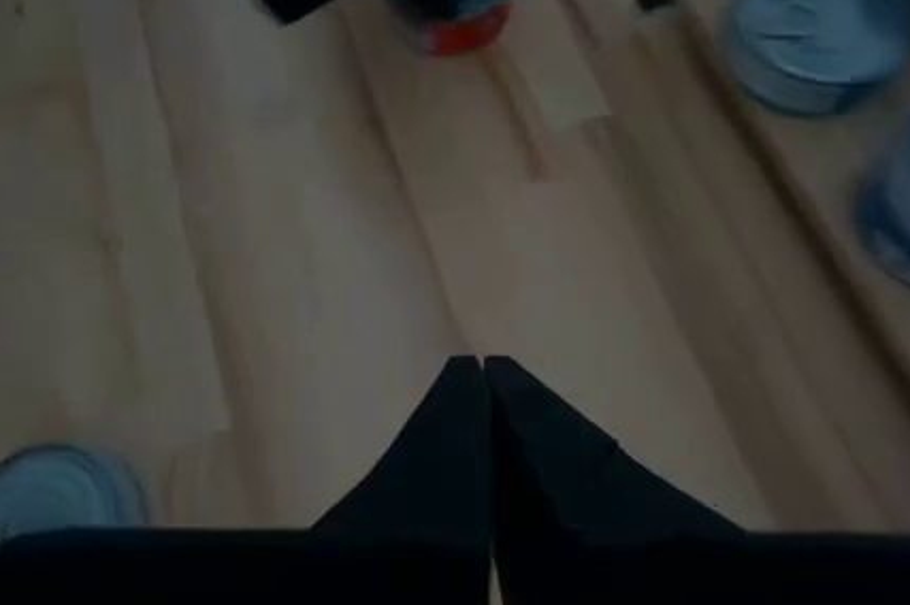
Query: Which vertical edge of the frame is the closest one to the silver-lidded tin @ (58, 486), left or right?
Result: left
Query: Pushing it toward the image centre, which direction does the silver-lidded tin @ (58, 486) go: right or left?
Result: right
